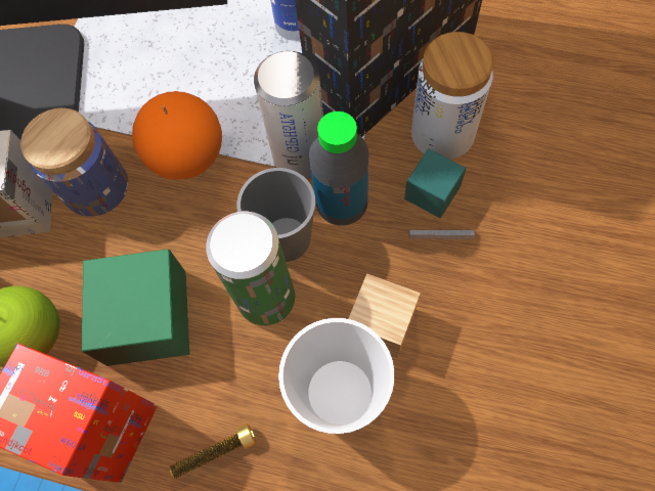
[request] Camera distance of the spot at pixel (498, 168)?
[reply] Approx. 24.9 inches
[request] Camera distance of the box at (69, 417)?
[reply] Approx. 17.6 inches
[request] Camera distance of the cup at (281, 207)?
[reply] Approx. 23.7 inches
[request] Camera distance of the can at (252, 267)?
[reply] Approx. 18.2 inches
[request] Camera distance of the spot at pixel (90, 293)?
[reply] Approx. 21.3 inches
